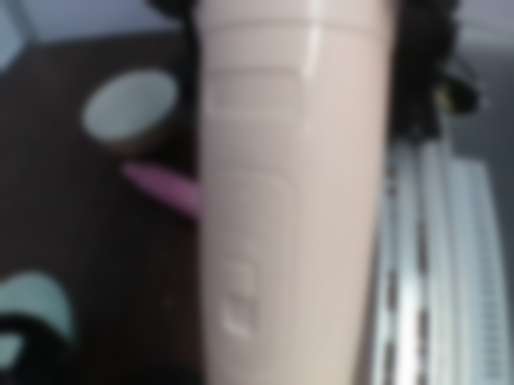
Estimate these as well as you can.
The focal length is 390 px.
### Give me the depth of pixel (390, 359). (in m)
approx. 0.299 metres

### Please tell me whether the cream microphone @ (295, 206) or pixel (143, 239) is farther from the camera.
pixel (143, 239)

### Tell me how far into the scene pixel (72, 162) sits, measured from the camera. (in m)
approx. 0.476 metres

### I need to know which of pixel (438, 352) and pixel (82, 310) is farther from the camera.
pixel (82, 310)

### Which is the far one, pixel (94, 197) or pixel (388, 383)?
pixel (94, 197)

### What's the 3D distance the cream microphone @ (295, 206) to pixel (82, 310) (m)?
approx. 0.362 metres

